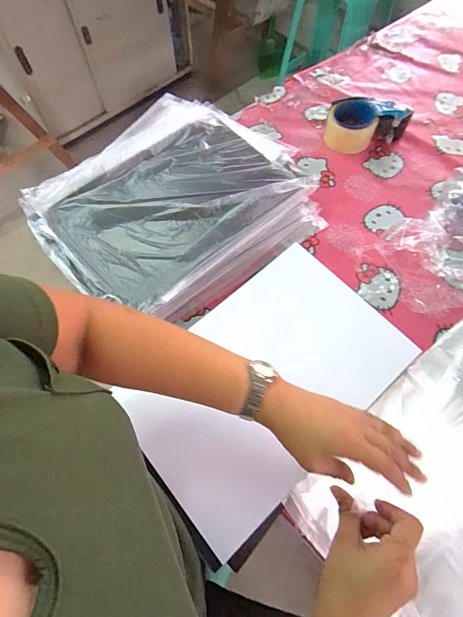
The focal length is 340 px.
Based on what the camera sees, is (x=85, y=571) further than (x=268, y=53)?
No

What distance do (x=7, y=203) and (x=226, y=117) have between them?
4.241 feet

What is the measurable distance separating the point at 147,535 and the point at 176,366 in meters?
0.161

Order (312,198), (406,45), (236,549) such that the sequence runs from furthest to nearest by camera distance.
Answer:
(406,45) → (312,198) → (236,549)

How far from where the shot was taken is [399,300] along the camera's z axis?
0.550m

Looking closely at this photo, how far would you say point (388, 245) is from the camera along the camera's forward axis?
579 mm

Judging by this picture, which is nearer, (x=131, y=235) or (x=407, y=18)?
(x=131, y=235)

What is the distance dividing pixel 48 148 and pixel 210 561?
61.98 inches

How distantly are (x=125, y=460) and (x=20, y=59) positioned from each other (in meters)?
1.692

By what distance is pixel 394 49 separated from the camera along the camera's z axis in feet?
2.773

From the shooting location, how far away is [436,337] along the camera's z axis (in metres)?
0.525

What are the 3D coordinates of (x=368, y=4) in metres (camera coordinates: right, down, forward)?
(0.538, -1.189, 1.330)

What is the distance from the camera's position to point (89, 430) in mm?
228

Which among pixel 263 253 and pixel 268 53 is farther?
pixel 268 53

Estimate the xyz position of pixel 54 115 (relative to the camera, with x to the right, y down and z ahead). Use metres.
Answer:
(-0.854, -0.932, 1.642)

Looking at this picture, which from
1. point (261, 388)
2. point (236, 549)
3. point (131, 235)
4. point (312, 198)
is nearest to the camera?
point (261, 388)

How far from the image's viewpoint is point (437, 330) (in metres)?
0.531

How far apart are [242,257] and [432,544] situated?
0.460 meters

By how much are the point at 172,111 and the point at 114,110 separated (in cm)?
129.8

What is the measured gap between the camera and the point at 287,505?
1.399 feet

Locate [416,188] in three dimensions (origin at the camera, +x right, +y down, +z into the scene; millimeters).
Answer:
(360, -234, 662)

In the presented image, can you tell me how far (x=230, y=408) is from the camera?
13.92 inches

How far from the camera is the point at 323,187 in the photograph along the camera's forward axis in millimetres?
661
